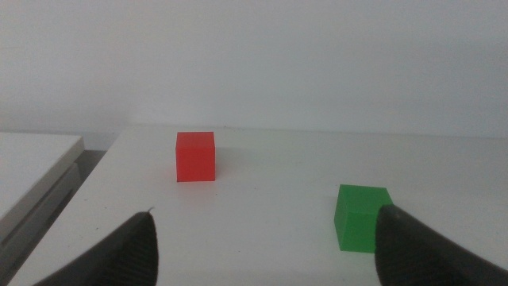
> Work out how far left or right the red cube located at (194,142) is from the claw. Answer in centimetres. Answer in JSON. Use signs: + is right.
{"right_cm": -8.3}
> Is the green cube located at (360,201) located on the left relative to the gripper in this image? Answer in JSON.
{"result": false}
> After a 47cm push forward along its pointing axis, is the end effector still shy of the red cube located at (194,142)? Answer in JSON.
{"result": false}
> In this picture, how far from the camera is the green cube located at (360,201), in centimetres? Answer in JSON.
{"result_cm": 38.1}
